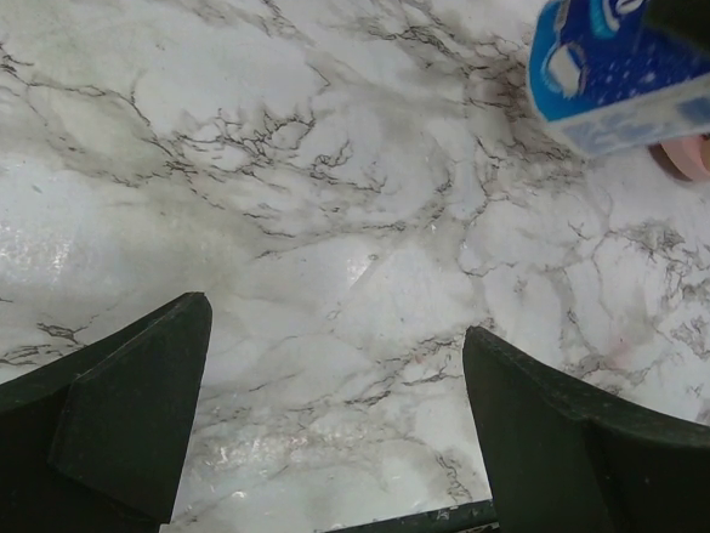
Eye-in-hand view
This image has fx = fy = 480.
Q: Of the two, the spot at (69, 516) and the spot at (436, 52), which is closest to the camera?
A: The spot at (69, 516).
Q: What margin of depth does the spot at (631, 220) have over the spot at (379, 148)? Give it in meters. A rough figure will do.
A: 0.14 m.
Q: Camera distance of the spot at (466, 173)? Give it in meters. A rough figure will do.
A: 0.33 m.
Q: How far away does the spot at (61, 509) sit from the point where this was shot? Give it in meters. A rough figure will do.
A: 0.07 m.
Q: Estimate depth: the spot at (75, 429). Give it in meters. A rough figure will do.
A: 0.08 m.
